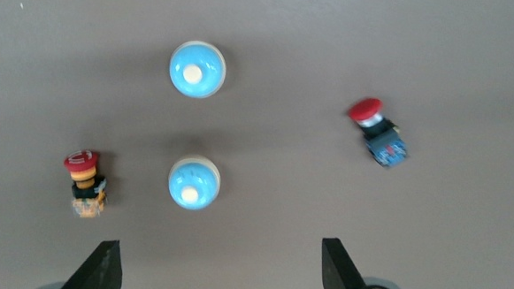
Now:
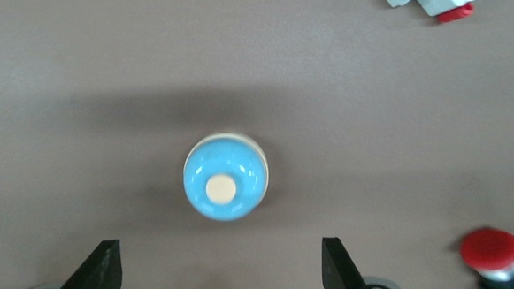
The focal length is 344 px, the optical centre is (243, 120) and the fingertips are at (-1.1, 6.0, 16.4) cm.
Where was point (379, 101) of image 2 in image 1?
[296, 16]
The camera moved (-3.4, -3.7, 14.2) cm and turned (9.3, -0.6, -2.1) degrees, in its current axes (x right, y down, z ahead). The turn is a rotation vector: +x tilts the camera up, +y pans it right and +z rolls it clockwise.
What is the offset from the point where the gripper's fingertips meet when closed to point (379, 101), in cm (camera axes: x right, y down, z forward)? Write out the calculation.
In image 1: (296, 16)
Lens distortion: small
Without the rotation = (296, 16) rotated by (-9.3, 0.6, 2.1) degrees = (300, 76)
Shift in x = 300 - 379 = -79 px
Pixels from centre = 300 - 243 = 57 px
Depth = (focal length · move right - pixels from centre · move ahead) / shift = (344 · (-3.4) - 57 · 14.2) / (-79) = (-1169.6 - 809.4) / (-79) = -1979 / (-79) = 25.1 cm
Right of the camera = (x - centre x) · depth / focal length = (379 - 243) · 25.1 / 344 = 9.9 cm
Down from the camera = (y - centre y) · depth / focal length = (101 - 120) · 25.1 / 344 = -1.4 cm
From the fingertips = (right, down, depth) - fingertips = (9.9, -1.4, 25.1) - (-1.1, 6.0, 16.4) = (11.0, -7.4, 8.7) cm
Would the fingertips close on that exact spot? no
